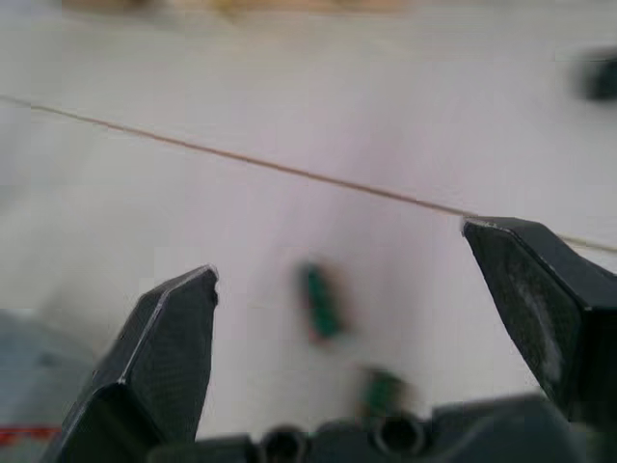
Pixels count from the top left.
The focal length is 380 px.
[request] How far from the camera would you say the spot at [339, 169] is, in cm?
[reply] 25.3 cm
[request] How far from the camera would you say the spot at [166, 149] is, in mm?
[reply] 279 mm
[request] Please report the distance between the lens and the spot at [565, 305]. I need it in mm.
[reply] 62 mm
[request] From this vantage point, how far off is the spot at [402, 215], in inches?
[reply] 8.9 in
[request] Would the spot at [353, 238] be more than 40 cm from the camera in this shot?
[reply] No
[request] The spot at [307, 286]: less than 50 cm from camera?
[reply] Yes
